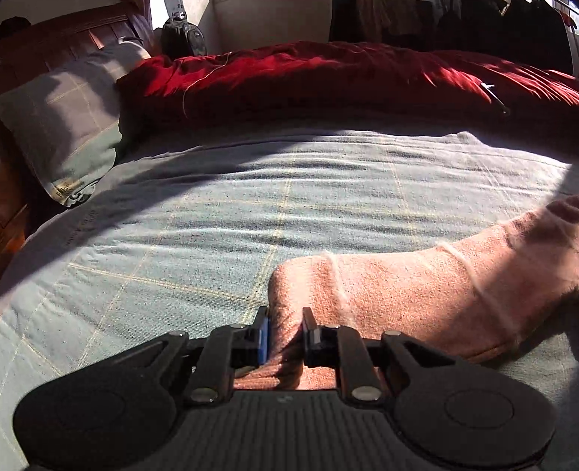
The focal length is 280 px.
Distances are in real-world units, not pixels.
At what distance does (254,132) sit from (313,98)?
165 mm

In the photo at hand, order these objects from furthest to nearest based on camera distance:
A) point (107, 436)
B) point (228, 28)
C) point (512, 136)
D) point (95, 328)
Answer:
point (228, 28)
point (512, 136)
point (95, 328)
point (107, 436)

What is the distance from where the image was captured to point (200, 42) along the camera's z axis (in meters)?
1.26

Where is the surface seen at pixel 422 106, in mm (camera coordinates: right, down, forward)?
(302, -295, 534)

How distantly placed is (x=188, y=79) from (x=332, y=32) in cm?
108.8

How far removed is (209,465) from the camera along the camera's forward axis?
0.04 m

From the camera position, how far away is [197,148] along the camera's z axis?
22.65 inches

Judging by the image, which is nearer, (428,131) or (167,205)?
(167,205)

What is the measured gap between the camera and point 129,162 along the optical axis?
2.018 ft

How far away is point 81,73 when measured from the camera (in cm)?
50.6

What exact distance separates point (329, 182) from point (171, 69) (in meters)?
0.72

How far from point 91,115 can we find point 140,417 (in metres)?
0.79

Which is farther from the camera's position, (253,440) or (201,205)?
(201,205)

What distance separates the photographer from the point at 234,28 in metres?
1.79

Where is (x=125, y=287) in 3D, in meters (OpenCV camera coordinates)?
(-0.197, 0.060, 0.290)

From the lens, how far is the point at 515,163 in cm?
38.4

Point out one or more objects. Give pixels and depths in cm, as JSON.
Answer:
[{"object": "bed", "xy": [213, 220], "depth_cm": 36.0}]

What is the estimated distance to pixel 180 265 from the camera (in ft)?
1.00
